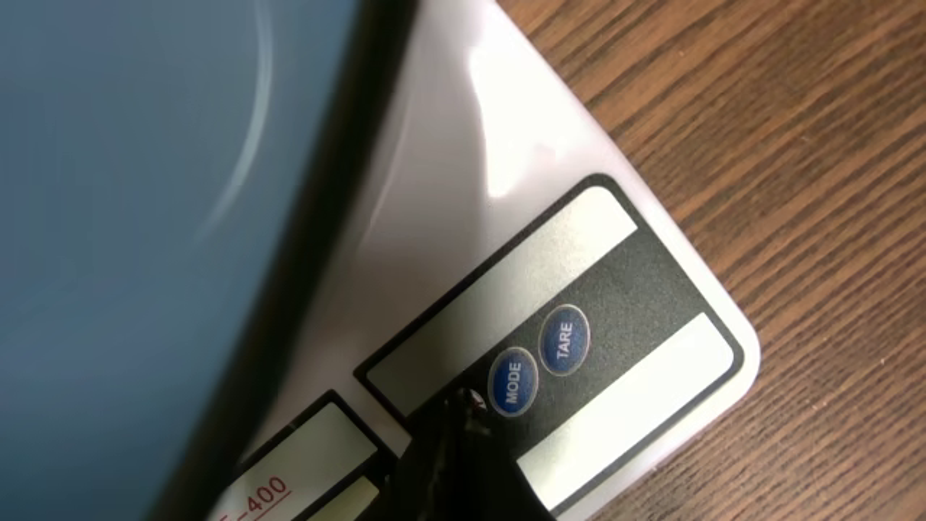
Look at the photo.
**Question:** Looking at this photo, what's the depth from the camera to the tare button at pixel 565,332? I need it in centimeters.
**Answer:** The depth is 10.1 cm.

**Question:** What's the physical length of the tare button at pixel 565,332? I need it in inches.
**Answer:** My estimate is 0.6 in.

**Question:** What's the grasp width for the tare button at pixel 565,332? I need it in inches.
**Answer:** Around 0.4 in, I'd say.

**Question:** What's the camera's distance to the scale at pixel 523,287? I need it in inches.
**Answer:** I'd estimate 3.9 in.

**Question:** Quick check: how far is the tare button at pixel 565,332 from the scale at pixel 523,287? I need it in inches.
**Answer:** Close to 0.5 in.

